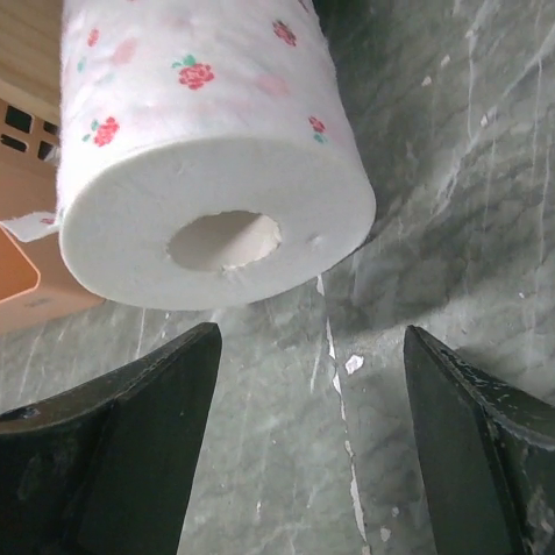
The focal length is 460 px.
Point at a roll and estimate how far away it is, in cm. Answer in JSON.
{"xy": [214, 189], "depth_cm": 12.8}
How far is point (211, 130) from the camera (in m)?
0.11
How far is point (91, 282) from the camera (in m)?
0.16
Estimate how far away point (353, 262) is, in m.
0.19
